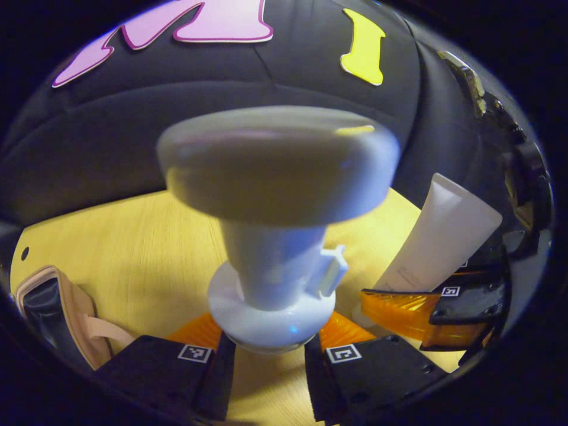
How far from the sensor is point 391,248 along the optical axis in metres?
0.29

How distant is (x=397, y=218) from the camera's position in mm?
361

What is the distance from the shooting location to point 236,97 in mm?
257

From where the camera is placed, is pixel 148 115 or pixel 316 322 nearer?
pixel 316 322

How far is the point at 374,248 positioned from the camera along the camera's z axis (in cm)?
28.2

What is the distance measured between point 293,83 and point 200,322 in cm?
39.4

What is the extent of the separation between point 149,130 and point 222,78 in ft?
0.50

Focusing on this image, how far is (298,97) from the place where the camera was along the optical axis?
0.30 meters

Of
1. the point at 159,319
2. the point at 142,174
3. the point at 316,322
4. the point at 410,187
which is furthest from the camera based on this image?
the point at 410,187

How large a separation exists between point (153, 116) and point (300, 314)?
34.3cm

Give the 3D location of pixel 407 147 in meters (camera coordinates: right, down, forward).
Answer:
(0.466, -0.283, 0.569)

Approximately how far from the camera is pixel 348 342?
73 millimetres

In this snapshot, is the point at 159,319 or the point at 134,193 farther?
the point at 134,193

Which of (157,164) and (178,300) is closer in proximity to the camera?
(178,300)

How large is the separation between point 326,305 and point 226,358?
0.06 m

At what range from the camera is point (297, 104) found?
31.2 cm

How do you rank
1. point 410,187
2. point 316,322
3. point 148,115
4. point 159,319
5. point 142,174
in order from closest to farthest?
1. point 316,322
2. point 159,319
3. point 148,115
4. point 142,174
5. point 410,187

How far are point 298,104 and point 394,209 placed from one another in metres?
0.33

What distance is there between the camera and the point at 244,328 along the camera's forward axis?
7.0 cm

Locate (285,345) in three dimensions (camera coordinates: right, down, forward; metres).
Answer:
(0.002, 0.069, 0.068)

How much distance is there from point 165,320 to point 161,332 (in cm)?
1.9

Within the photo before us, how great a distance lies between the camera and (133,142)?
0.23m

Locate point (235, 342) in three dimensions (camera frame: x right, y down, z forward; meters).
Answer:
(-0.026, 0.081, 0.079)
